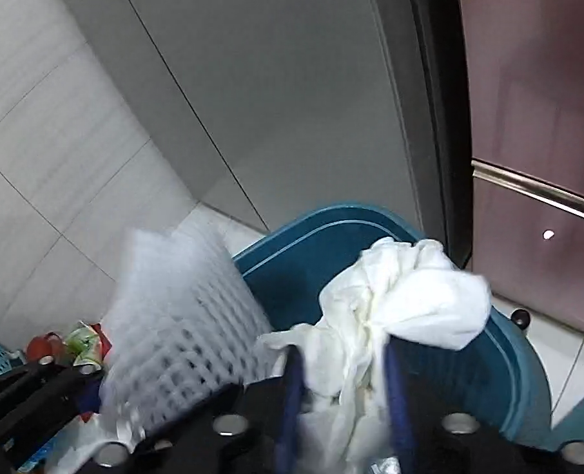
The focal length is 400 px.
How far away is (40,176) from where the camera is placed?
3.515ft

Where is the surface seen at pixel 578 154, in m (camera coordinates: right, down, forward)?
(0.356, -0.110, 0.394)

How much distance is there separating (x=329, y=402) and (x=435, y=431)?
4.5cm

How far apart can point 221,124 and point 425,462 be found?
92.8cm

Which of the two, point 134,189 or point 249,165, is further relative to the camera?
point 134,189

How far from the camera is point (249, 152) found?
0.937m

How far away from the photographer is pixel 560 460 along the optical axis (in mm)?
57

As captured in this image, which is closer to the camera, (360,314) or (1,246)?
(360,314)

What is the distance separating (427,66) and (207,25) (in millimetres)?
403

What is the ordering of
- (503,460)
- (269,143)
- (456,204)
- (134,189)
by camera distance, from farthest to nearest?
(134,189)
(269,143)
(456,204)
(503,460)

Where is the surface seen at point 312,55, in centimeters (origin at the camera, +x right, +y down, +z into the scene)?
(2.6, -27.7, 55.6)

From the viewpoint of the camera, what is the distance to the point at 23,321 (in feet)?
3.838

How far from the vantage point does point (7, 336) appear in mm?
1129

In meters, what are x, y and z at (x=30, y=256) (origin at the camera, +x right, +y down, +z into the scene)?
(-0.892, 0.055, 1.127)

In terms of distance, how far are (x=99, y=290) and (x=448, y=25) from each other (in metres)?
1.424

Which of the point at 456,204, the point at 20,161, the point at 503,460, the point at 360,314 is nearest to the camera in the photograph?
the point at 503,460

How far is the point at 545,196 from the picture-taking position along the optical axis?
0.476 m

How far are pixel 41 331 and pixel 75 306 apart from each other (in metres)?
0.171

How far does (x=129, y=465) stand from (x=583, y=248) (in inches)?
24.96

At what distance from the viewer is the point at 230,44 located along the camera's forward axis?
0.648 m

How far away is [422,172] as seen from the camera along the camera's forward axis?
62.0 centimetres

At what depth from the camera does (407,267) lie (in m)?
0.133

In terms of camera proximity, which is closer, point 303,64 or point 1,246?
point 303,64
